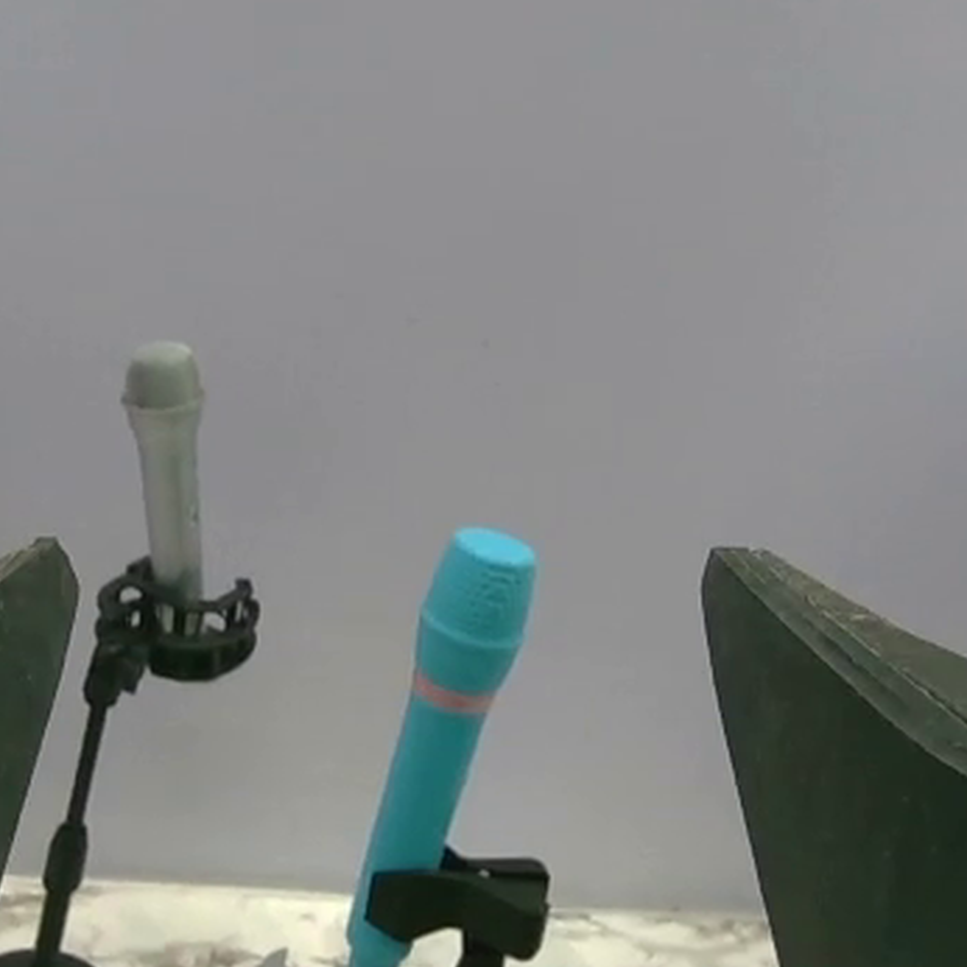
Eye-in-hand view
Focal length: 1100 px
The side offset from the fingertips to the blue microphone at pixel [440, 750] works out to 0.6 centimeters right.
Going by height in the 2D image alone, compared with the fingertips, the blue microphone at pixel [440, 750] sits lower.
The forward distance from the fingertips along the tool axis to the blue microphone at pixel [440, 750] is 11.8 centimeters.
